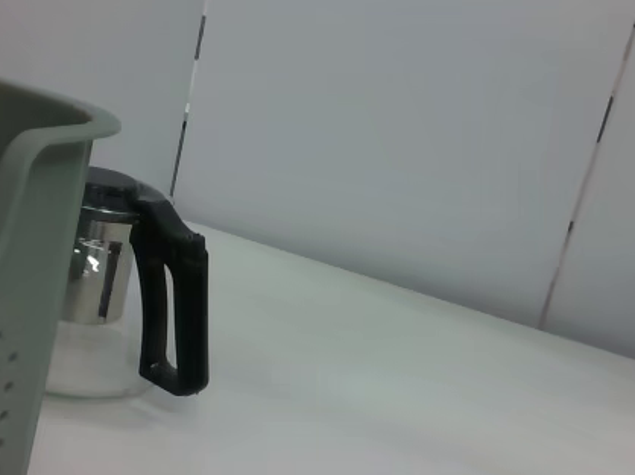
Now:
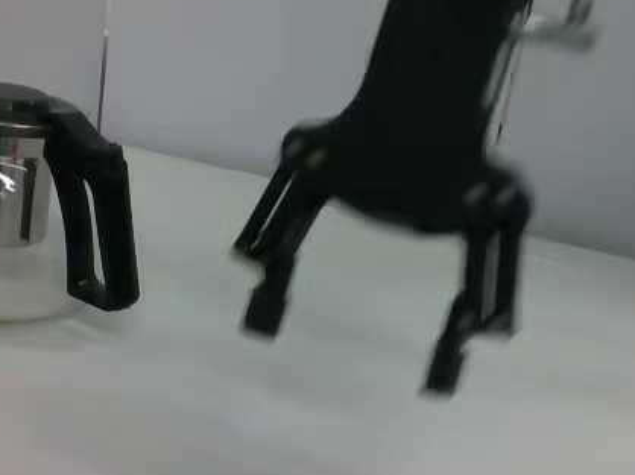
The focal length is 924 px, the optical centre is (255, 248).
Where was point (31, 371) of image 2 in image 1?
[99, 449]
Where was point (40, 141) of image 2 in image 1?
[127, 227]
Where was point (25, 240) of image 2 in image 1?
[102, 318]
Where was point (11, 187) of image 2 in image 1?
[96, 268]
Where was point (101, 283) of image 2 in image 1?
[172, 367]
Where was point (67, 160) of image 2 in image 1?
[151, 246]
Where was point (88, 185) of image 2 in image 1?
[169, 272]
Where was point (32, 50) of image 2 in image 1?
hidden
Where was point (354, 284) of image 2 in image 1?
[415, 383]
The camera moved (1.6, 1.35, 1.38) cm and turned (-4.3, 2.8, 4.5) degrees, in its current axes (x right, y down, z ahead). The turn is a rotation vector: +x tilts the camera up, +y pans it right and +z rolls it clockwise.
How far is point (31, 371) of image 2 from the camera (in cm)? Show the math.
In image 1: (99, 449)
Lens distortion: small
Without the rotation = (99, 449) rotated by (4.3, -2.8, -4.5) degrees = (68, 392)
Disparity in x = 68 - 31 = 37 px
Pixels from centre = 68 - 255 = -187 px
Depth = (focal length * move right - pixels from centre * move ahead) / disparity = (924 * 1.6 - (-187) * 1.38) / 37 = (1478.4 - (-258.06)) / 37 = 1736.46 / 37 = 46.9 cm
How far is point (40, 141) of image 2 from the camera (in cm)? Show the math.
In image 1: (127, 227)
Lens distortion: small
Without the rotation = (127, 227) rotated by (4.3, -2.8, -4.5) degrees = (76, 169)
Disparity in x = 76 - 40 = 36 px
Pixels from centre = 76 - 255 = -179 px
Depth = (focal length * move right - pixels from centre * move ahead) / disparity = (924 * 1.6 - (-179) * 1.38) / 36 = (1478.4 - (-247.02)) / 36 = 1725.42 / 36 = 47.9 cm
